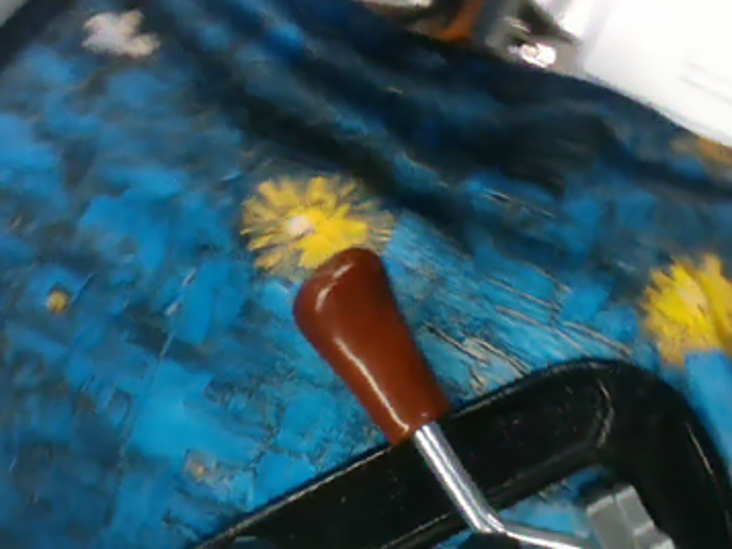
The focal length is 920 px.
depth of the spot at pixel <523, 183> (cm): 39
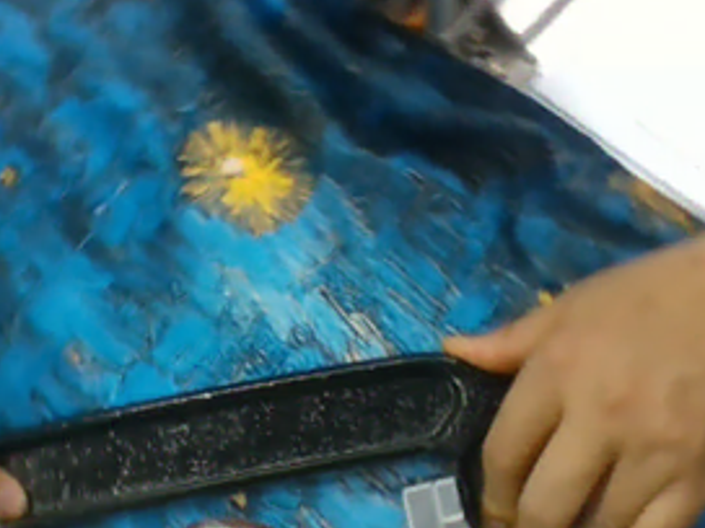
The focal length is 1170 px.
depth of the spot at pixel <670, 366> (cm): 42
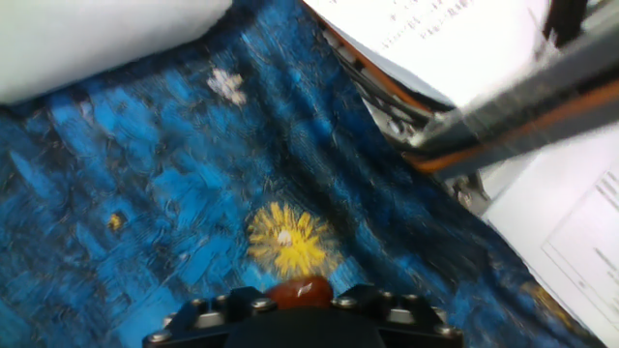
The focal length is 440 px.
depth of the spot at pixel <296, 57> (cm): 30
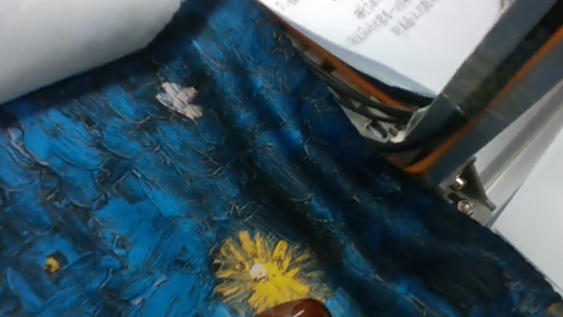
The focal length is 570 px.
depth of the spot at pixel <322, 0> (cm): 36
